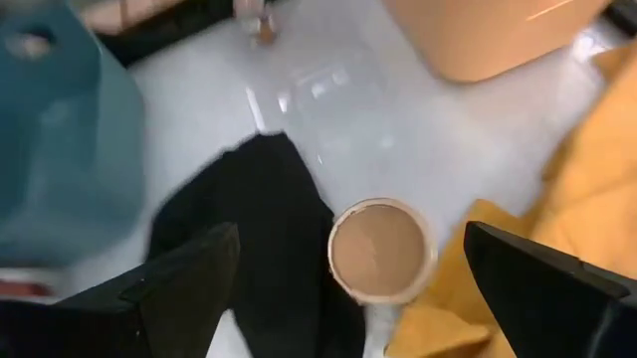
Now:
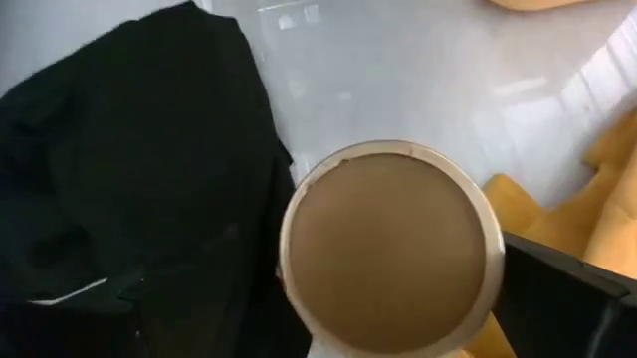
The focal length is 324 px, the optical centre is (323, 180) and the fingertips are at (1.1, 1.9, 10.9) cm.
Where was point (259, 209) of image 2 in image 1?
[316, 251]
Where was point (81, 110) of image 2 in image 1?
[208, 208]
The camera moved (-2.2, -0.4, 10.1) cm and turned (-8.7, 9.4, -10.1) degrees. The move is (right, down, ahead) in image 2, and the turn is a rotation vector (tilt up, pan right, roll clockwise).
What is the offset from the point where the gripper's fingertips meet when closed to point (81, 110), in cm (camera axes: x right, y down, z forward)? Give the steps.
In image 1: (208, 208)
Lens distortion: small
Without the rotation = (208, 208) rotated by (8.7, -9.4, 10.1) degrees = (145, 132)
Disparity in x = 145 - 81 = 64 px
Pixels from centre = 145 - 323 = -178 px
Depth = (focal length * move right - pixels from centre * move ahead) / disparity = (324 * (-2.2) - (-178) * 10.1) / 64 = (-712.8 - (-1797.8)) / 64 = 1085 / 64 = 17.0 cm
Right of the camera ≈ -12.9 cm
Down from the camera ≈ -3.7 cm
Offset = (right, down, depth) - fingertips = (-12.9, -3.7, 17.0) - (1.1, 1.9, 10.9) = (-14.0, -5.6, 6.1) cm
Between the fingers? no
